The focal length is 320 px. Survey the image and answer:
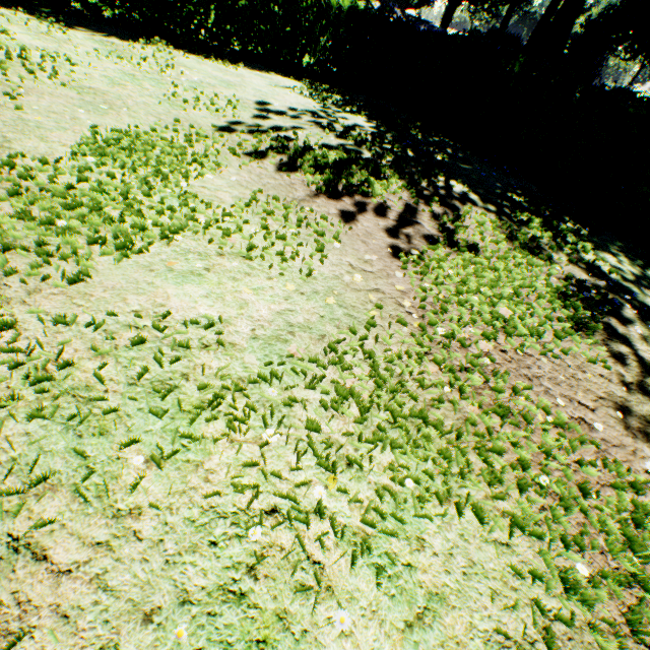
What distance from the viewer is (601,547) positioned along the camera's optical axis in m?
2.09

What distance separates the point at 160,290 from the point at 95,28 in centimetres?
1107

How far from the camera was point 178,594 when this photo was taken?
1498mm

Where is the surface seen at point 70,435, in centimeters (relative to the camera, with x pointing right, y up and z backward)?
(-140, -61, -179)

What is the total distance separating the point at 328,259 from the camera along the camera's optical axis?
3670mm

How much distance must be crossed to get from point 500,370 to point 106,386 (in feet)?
9.96

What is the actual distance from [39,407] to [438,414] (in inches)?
99.8

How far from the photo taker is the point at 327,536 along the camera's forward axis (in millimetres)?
1810

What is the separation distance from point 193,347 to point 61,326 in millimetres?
857

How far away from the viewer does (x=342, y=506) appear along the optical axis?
1932mm

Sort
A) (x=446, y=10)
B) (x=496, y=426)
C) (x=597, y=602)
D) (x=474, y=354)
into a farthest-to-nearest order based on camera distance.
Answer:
(x=446, y=10)
(x=474, y=354)
(x=496, y=426)
(x=597, y=602)

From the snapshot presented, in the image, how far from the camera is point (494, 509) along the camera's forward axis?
212 cm

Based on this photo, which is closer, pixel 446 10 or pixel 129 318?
pixel 129 318

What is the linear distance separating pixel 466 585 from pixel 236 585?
4.08 ft

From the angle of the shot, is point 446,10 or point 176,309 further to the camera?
point 446,10

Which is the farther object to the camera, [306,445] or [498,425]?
[498,425]

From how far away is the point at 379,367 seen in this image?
266 centimetres

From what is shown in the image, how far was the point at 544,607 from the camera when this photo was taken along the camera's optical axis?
1.80m

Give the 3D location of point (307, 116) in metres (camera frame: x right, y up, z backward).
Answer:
(-0.43, 5.01, -7.80)

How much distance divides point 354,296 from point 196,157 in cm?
337

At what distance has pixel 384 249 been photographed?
4.19 metres

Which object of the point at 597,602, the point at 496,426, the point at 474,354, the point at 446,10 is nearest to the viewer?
the point at 597,602

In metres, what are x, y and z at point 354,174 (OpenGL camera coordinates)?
(0.52, 2.63, -5.68)
